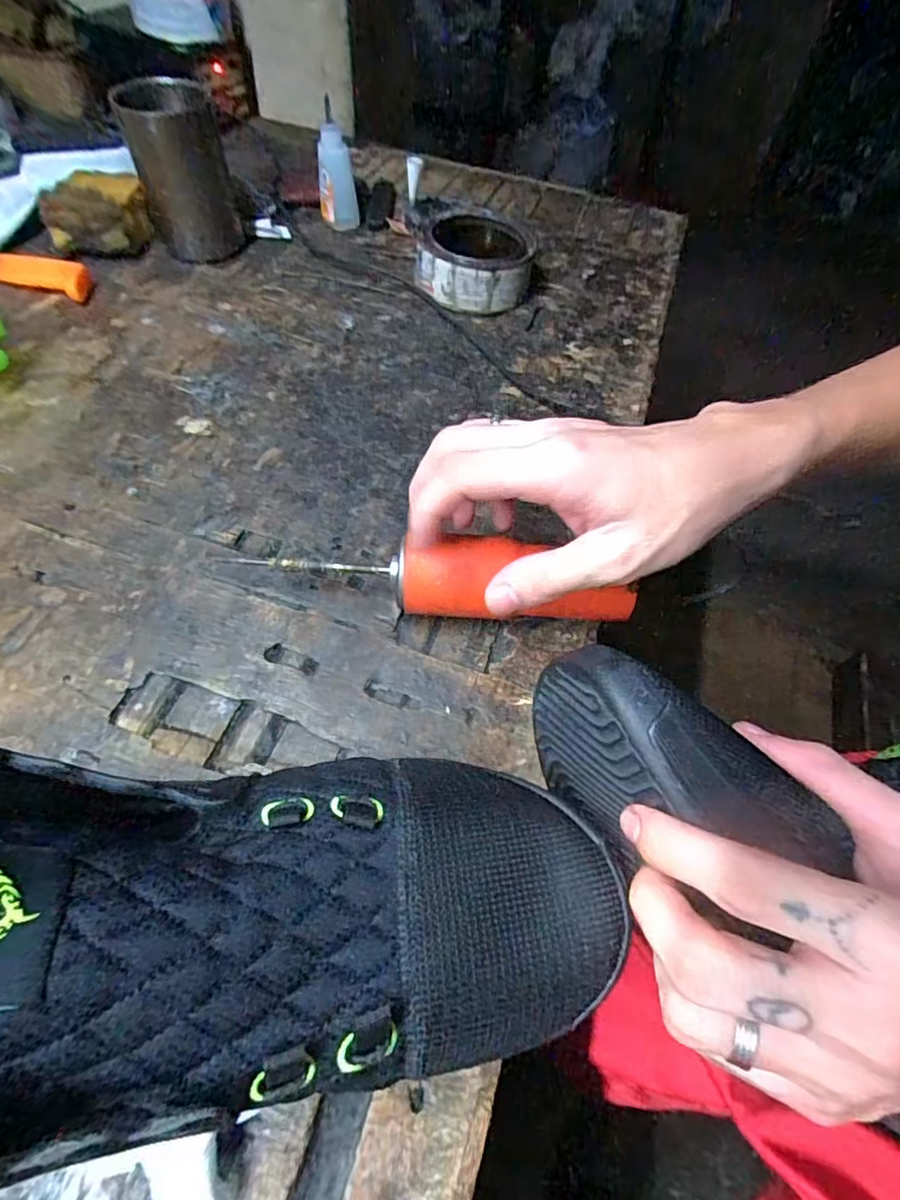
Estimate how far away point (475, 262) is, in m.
0.482
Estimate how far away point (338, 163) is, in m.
0.519
